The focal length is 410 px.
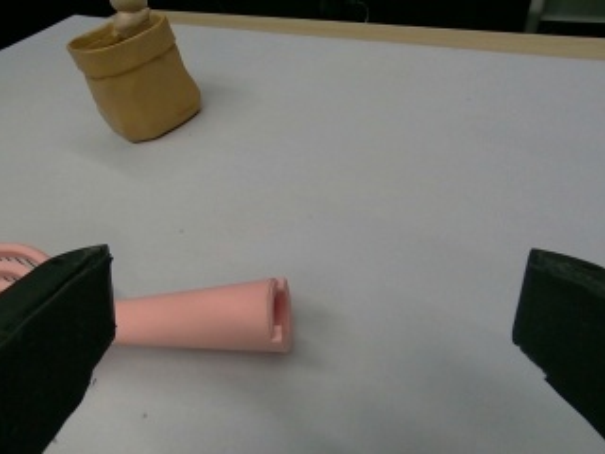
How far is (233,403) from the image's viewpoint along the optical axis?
0.554 feet

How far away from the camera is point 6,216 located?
0.931 feet

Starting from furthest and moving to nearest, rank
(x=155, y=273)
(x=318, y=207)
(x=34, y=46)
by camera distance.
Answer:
(x=34, y=46) > (x=318, y=207) > (x=155, y=273)

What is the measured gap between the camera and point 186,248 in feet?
0.78

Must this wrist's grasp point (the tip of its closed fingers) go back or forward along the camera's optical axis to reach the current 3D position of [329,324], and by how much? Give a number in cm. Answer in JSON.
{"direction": "forward", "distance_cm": 7.7}

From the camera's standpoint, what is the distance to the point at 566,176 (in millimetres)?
236

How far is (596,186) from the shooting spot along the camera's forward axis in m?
0.23

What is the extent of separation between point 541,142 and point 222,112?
235mm

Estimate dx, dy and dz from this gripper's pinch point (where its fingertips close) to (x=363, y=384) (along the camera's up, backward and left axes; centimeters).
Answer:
(-5.7, -5.5, -2.4)

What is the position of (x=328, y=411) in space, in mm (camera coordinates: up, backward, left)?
(-73, -163, -10)

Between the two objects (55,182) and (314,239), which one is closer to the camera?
(314,239)

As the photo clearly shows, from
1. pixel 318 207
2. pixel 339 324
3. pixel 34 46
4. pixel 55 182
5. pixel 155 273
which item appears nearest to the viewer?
pixel 339 324

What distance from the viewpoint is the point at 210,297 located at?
0.560 ft

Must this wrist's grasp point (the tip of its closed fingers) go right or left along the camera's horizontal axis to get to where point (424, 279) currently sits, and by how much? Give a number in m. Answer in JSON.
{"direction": "right", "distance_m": 0.057}

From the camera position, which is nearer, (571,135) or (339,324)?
(339,324)

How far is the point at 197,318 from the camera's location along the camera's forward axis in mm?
168

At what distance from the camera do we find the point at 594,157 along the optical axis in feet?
0.80

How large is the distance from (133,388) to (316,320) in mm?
88

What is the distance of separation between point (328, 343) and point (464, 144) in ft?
0.54

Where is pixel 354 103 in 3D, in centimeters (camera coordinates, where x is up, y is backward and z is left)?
(9.7, -32.7, -4.0)

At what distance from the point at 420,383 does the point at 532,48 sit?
328mm

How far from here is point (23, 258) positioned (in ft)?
0.65

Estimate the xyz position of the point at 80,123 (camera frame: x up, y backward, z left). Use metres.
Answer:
(0.097, -0.369, 0.208)

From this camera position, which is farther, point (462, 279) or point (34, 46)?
point (34, 46)

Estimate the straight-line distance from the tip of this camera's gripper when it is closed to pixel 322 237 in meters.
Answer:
0.12

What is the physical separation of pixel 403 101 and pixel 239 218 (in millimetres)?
162

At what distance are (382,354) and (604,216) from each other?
0.441ft
